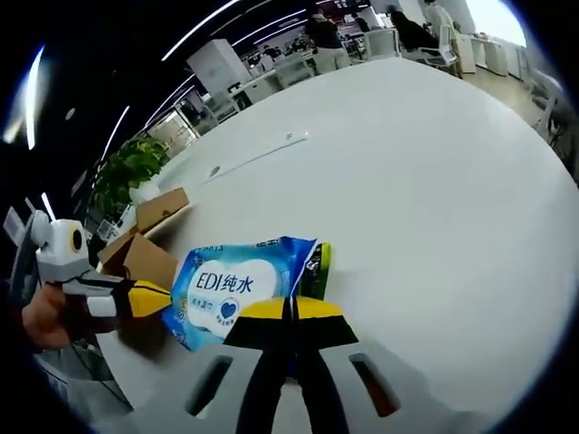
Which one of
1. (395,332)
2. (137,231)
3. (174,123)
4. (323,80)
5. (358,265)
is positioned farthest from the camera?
(174,123)

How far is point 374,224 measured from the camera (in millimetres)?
166

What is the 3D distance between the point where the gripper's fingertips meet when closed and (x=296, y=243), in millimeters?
36

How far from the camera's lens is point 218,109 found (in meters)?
2.79

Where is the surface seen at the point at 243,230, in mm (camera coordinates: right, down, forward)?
(-62, 22, 249)

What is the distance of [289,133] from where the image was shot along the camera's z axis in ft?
1.23

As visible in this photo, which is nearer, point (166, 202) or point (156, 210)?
point (156, 210)

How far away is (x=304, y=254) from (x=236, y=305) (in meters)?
0.07

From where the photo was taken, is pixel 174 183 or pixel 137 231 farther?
pixel 174 183

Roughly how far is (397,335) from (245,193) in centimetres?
27.9

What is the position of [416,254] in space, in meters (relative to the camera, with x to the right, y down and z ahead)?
(0.103, 0.033, 0.129)

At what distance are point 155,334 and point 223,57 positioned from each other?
18.064 ft

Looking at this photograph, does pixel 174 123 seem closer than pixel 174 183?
No

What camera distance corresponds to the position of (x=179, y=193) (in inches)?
13.48

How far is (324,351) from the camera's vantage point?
0.06m

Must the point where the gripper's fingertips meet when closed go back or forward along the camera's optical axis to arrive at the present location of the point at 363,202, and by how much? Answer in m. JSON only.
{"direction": "forward", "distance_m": 0.059}

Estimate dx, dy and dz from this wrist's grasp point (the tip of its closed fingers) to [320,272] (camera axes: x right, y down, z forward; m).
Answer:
(0.010, -0.014, 0.002)

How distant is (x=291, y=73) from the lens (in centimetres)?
227.5

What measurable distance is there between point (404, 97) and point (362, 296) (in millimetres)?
374

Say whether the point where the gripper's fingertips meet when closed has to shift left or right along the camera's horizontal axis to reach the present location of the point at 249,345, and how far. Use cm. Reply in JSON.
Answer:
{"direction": "left", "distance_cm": 2.7}

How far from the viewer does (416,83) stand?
0.30 m

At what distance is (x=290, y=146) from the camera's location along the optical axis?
33.3 centimetres

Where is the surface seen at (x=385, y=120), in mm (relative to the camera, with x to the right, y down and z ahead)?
(155, -151, 256)

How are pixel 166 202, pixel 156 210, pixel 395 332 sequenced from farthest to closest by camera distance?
1. pixel 166 202
2. pixel 156 210
3. pixel 395 332

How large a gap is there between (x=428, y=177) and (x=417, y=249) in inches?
3.38

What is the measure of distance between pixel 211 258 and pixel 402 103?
15.58 inches

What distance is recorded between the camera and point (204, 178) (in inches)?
17.89
